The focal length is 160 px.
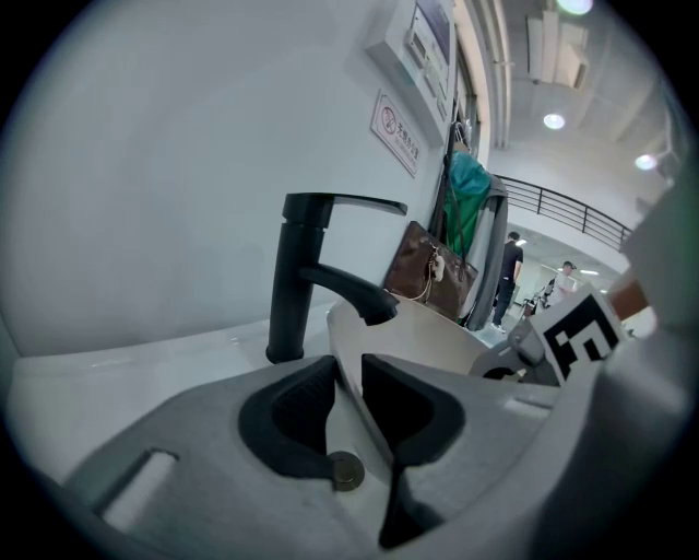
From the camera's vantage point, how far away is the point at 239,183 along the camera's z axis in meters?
0.159

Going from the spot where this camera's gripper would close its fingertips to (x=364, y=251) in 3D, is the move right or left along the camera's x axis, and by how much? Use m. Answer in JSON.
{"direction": "right", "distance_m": 0.029}

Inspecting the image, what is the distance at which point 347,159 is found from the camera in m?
0.262

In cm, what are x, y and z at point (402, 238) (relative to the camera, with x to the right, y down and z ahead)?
(17.4, -13.0, 51.5)

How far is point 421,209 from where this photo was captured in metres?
0.527

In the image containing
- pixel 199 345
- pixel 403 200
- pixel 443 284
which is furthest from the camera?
pixel 443 284

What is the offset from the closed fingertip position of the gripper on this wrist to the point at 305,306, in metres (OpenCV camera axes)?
(-0.048, -0.027, 0.039)

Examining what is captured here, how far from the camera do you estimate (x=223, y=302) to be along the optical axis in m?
0.192

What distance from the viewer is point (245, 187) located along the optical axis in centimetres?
16.6

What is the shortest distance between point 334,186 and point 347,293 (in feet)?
0.732

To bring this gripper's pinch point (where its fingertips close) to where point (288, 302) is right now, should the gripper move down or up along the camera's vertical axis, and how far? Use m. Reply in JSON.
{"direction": "up", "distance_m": 0.033}

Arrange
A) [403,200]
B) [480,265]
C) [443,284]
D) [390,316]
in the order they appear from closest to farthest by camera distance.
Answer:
[390,316]
[403,200]
[443,284]
[480,265]

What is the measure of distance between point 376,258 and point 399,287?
4.90 inches

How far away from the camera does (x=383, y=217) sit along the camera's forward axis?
1.332 feet

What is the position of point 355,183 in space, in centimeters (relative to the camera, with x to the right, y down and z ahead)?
(1.3, -18.7, 29.7)

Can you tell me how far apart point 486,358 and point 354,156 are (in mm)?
370

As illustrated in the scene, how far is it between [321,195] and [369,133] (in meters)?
0.284

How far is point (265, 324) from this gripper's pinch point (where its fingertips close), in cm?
16.5

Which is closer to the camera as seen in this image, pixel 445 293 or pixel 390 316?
pixel 390 316

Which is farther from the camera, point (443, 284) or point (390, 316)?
point (443, 284)

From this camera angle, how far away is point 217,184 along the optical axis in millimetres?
141

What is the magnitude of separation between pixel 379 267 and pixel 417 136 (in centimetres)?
43.0

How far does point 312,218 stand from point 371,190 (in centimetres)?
27.1

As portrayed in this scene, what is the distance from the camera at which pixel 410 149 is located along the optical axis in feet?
1.268

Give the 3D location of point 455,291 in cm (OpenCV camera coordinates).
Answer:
(37.6, 4.5, 52.1)

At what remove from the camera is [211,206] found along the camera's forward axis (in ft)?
0.476
